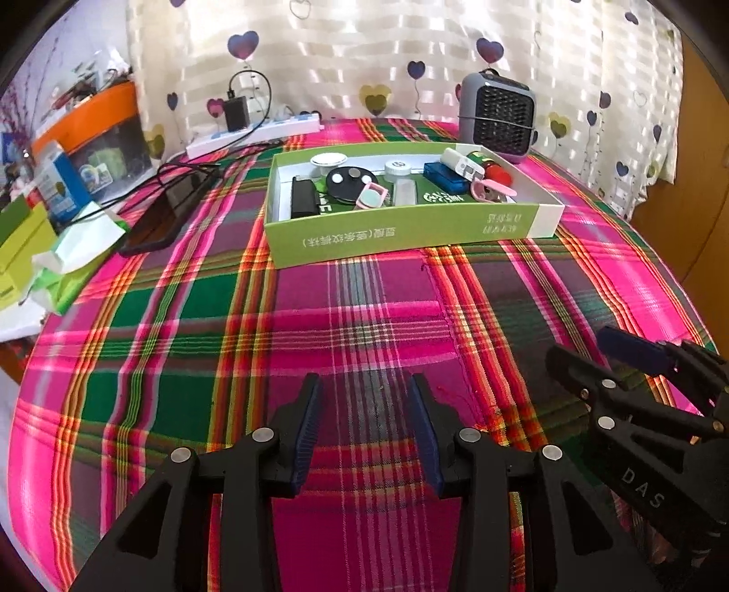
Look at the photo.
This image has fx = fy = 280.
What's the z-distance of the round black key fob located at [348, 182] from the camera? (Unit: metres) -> Approximately 0.225 m.
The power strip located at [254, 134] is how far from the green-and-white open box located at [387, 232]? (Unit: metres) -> Looks like 0.400 m.
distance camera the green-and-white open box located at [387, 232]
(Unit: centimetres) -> Looks like 17.6 cm.
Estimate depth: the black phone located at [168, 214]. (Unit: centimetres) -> Roughly 23.2 cm from the viewpoint.
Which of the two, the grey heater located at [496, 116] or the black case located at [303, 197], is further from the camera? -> Looks like the grey heater.
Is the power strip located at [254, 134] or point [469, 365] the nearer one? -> That would be point [469, 365].
